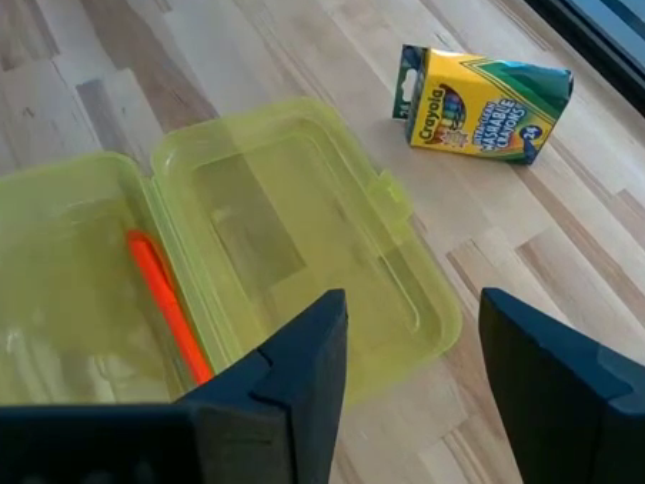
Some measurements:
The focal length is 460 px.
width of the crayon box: 7.3 centimeters
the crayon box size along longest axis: 12.0 centimeters
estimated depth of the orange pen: 31.0 centimeters
